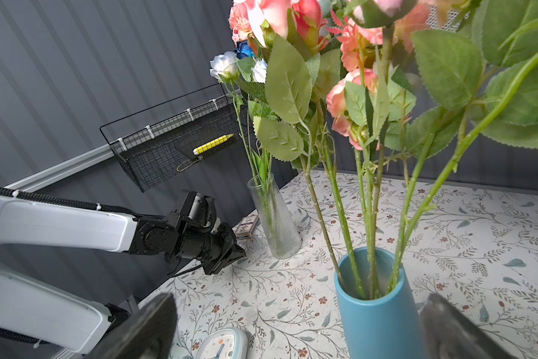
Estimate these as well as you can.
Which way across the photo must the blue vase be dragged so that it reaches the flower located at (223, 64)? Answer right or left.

Left.

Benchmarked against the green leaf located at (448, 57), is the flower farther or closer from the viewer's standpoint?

Farther.

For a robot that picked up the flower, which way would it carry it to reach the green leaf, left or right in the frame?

Right.

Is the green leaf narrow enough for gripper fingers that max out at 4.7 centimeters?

Yep.

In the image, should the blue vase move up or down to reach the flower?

Up.

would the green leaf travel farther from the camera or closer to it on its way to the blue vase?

Farther.

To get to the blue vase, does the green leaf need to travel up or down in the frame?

Down.

